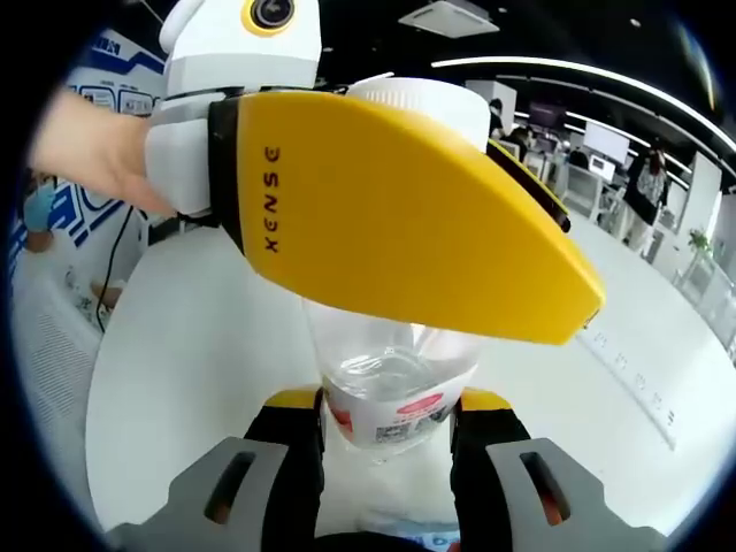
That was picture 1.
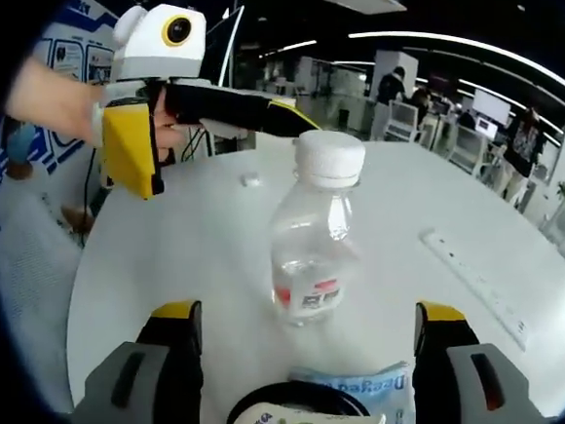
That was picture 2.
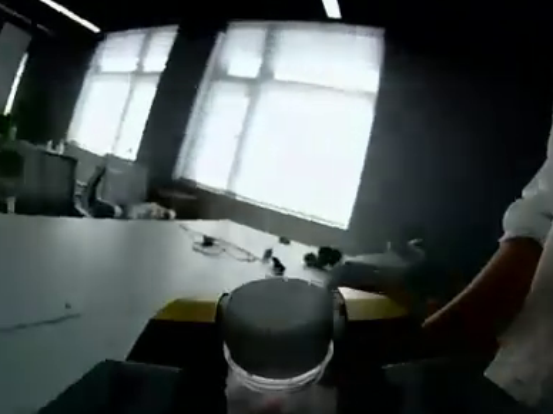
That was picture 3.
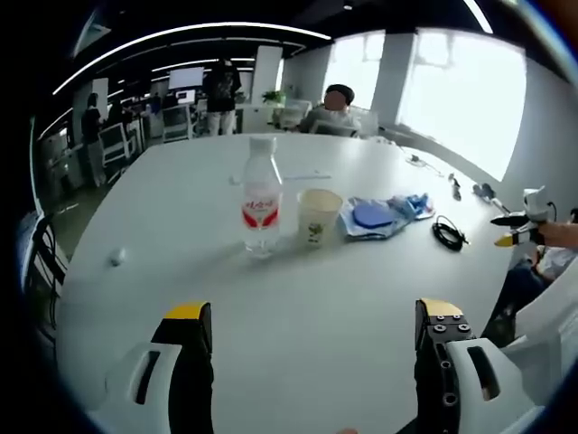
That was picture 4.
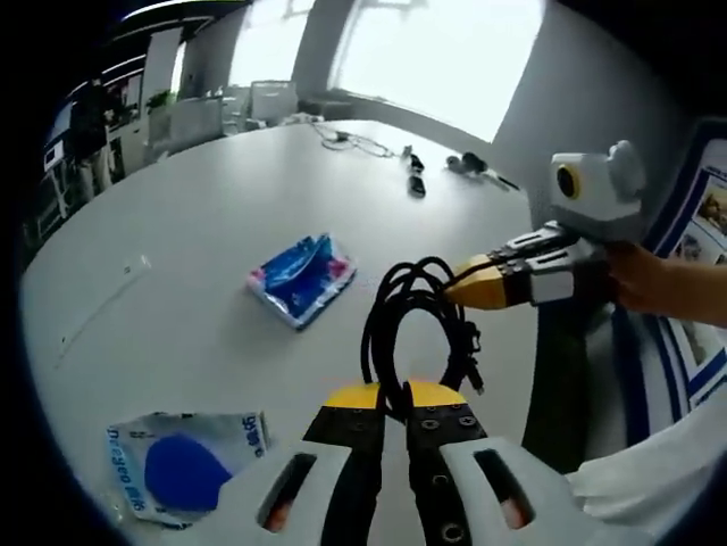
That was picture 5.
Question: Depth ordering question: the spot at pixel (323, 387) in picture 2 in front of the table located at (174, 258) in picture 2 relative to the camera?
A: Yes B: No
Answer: A: Yes

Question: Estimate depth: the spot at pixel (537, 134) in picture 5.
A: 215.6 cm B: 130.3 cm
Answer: B: 130.3 cm

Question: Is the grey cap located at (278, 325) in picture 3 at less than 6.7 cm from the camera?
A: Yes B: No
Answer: B: No

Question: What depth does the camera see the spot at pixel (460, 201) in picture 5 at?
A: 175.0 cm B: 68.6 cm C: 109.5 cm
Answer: B: 68.6 cm

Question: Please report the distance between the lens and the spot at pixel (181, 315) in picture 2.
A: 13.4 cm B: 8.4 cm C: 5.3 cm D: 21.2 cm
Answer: B: 8.4 cm

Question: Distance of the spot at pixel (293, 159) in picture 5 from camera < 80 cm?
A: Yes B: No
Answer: A: Yes

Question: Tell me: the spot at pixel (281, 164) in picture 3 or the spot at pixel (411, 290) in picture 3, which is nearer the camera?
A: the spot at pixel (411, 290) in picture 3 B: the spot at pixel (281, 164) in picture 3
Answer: A: the spot at pixel (411, 290) in picture 3

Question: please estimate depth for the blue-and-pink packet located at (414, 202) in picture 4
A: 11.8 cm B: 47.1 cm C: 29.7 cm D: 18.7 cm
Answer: B: 47.1 cm

